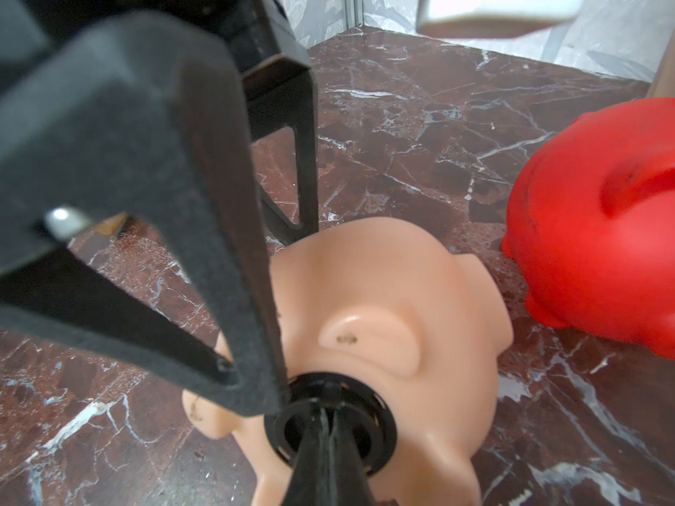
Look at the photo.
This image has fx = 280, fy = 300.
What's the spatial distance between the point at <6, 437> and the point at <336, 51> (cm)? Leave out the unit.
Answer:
60.5
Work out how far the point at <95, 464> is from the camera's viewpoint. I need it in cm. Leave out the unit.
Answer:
16.4
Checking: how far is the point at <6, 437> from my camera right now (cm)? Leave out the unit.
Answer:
17.9
